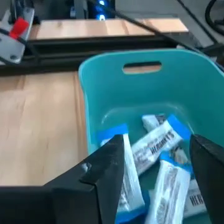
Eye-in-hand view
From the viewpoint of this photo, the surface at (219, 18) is 243.4 cm away.
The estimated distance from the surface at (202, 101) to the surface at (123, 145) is 16.9 cm.
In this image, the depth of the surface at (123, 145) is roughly 9.4 cm.
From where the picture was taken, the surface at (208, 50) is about 31.3 cm away.
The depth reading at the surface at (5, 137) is 25.4 cm.
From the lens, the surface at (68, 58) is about 33.2 cm away.
